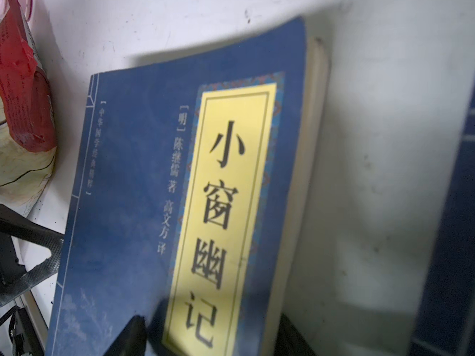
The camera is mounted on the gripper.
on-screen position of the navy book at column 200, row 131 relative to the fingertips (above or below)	above
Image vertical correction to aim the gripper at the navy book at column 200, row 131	up
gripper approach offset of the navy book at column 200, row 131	2.7 cm
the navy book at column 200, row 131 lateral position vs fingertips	0.2 cm to the left
